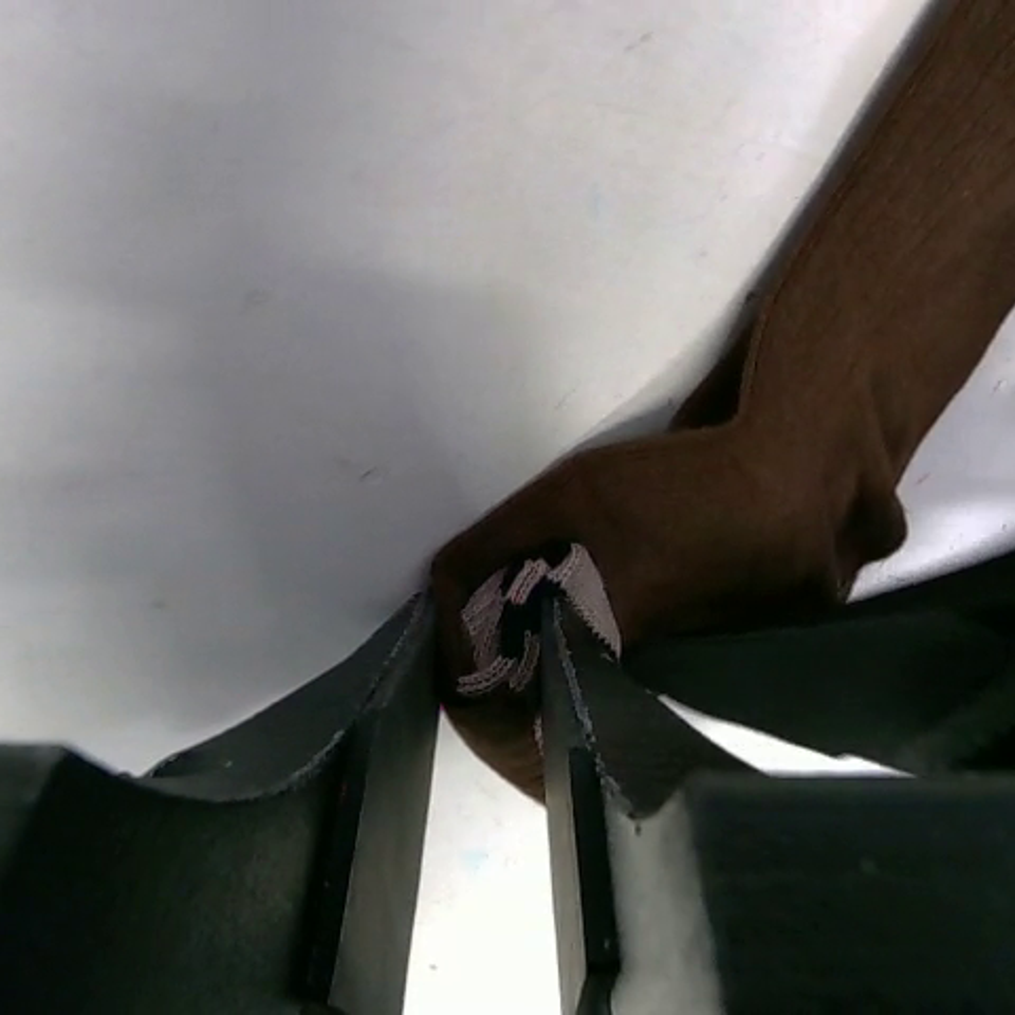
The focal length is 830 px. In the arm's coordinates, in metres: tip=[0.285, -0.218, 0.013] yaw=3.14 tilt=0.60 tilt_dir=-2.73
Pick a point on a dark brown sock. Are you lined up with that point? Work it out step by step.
Dark brown sock: at (743, 517)
Going straight down, the gripper lands at: (488, 611)
Gap right in the picture ≈ 0.057 m
Gap up in the picture ≈ 0.001 m
Picture right, in the arm's axes = (cos(yaw), sin(yaw)) = (cos(3.14), sin(3.14)) = (-1.000, 0.002)
Picture up, in the arm's axes = (-sin(yaw), cos(yaw)) = (-0.002, -1.000)
Move = gap right × picture right + gap up × picture up = 0.057 × (-1.000, 0.002) + 0.001 × (-0.002, -1.000) = (-0.057, -0.001) m
Target = tip + move = (0.285, -0.218) + (-0.057, -0.001) = (0.228, -0.219) m
Distance to move = √((-0.057)² + (-0.001)²) = 0.057 m
Lined up (within 0.02 m)? 0.057 ≥ 0.02, so no
